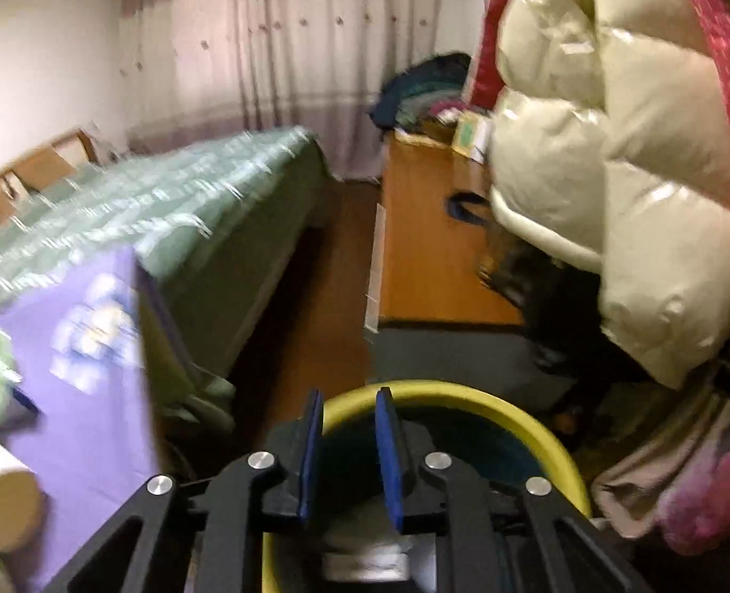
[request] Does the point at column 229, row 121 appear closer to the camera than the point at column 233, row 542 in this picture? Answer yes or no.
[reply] No.
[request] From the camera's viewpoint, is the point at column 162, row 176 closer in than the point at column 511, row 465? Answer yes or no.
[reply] No.
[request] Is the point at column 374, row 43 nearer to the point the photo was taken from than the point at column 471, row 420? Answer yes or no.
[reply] No.
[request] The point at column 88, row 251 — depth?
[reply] Estimated at 28.9 in.
